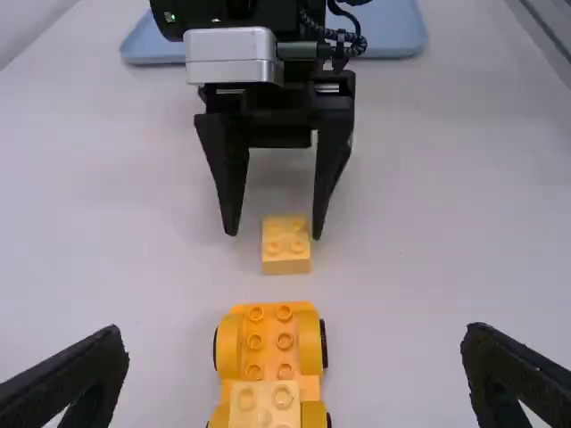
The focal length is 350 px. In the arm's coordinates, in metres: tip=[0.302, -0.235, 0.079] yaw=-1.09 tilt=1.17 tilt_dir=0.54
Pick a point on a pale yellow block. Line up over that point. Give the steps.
Pale yellow block: pixel (264, 406)
Where the gripper would land: (318, 410)
Gap right in the picture ≈ -0.024 m
Gap up in the picture ≈ 0.001 m
Picture right, in the arm's axes = (cos(yaw), sin(yaw)) = (cos(-1.09), sin(-1.09)) = (0.462, -0.887)
Picture up, in the arm's axes = (-sin(yaw), cos(yaw)) = (0.887, 0.462)
Move = gap right * picture right + gap up * picture up = -0.024 * (0.462, -0.887) + 0.001 * (0.887, 0.462) = (-0.010, 0.022) m
Goal = tip + move = (0.302, -0.235) + (-0.010, 0.022) = (0.292, -0.213) m
Distance to move = sqrt((-0.010)^2 + 0.022^2) = 0.024 m
Lined up before the move (within 0.02 m)? 0.024 >= 0.02, so no
